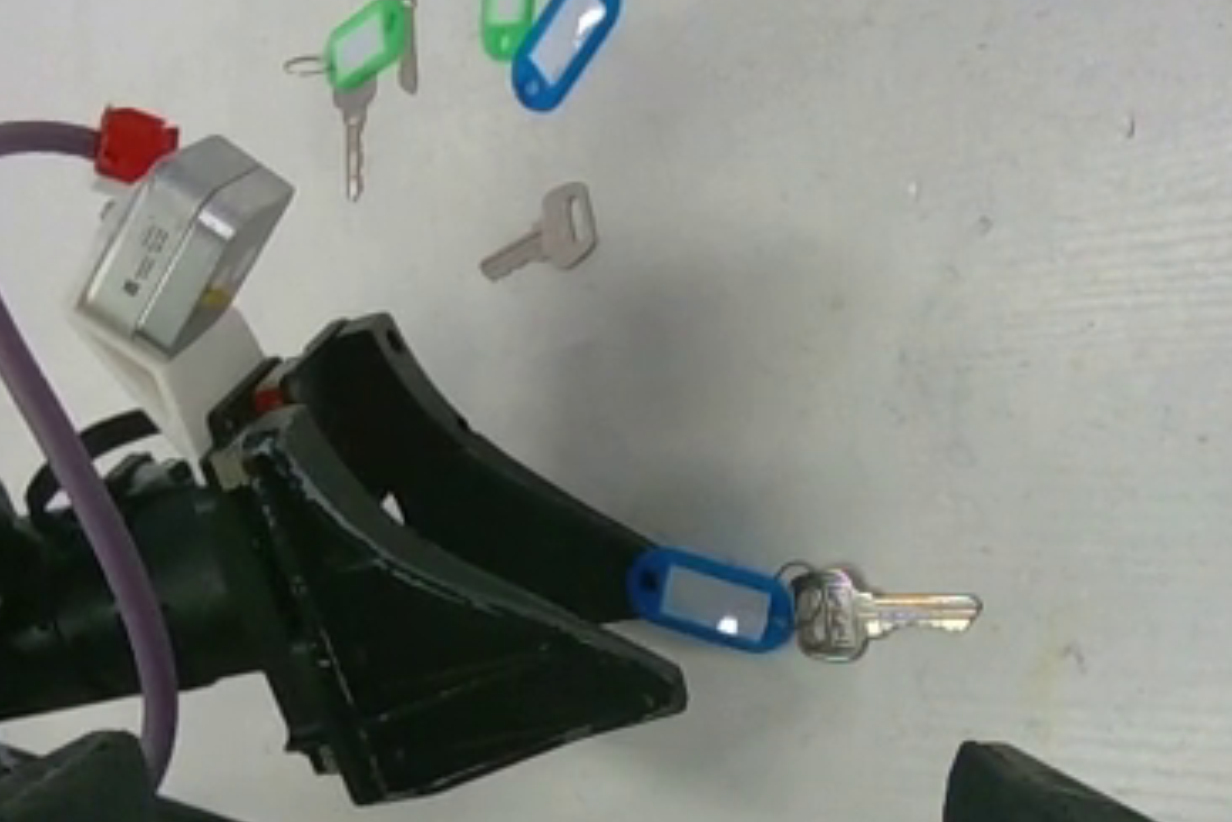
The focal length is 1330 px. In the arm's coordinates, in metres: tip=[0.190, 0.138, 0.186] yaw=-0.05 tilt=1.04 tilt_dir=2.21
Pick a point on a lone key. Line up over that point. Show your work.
Lone key: pixel (543, 230)
Spot straight below the gripper: (1213, 593)
Offset right in the picture ≈ -0.208 m
Offset up in the picture ≈ 0.091 m
Picture right, in the arm's axes = (cos(yaw), sin(yaw)) = (cos(-0.05), sin(-0.05)) = (0.999, -0.050)
Picture up, in the arm's axes = (-sin(yaw), cos(yaw)) = (0.050, 0.999)
Move = offset right × picture right + offset up × picture up = -0.208 × (0.999, -0.050) + 0.091 × (0.050, 0.999) = (-0.203, 0.101) m
New position = tip + move = (0.190, 0.138) + (-0.203, 0.101) = (-0.013, 0.239) m
Distance to move = √((-0.203)² + 0.101²) = 0.227 m
Lined up before moving (within 0.02 m)? 0.227 ≥ 0.02, so no
